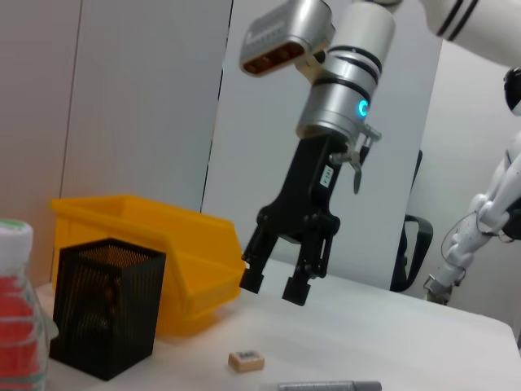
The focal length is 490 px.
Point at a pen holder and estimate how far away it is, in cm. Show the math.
Pixel: (106, 318)
Endpoints: (54, 301), (157, 316)
Apparent span = √((157 - 54)² + (316 - 301)²) = 104 px
Actual span ≈ 9.8 cm
Distance = focal length × actual span / apparent span = 490 × 9.8 / 104 = 46.2 cm
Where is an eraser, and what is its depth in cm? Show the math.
Pixel: (246, 359)
Endpoints: (227, 363), (264, 359)
Apparent span = √((264 - 227)² + (363 - 359)²) = 37 px
Actual span ≈ 3.9 cm
Distance = focal length × actual span / apparent span = 490 × 3.9 / 37 = 51.6 cm
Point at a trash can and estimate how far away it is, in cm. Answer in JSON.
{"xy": [163, 244], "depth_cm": 54.0}
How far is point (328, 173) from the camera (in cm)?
47.5
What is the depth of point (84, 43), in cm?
63.2
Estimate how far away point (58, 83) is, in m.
0.61
